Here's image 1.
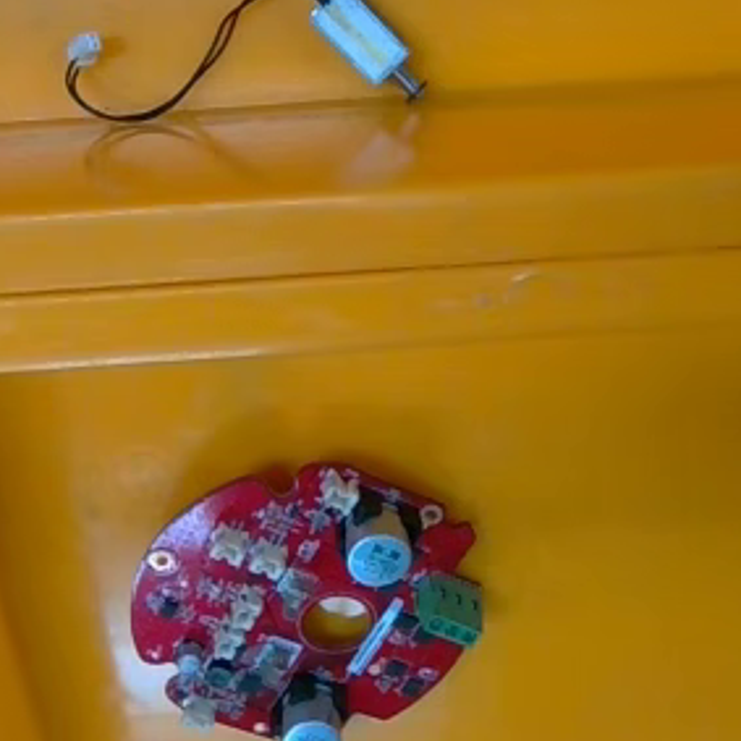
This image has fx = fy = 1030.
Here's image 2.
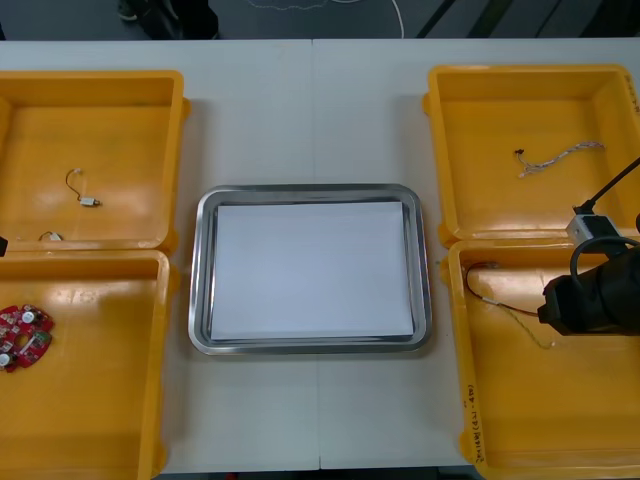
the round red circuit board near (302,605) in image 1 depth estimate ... 0.27 m
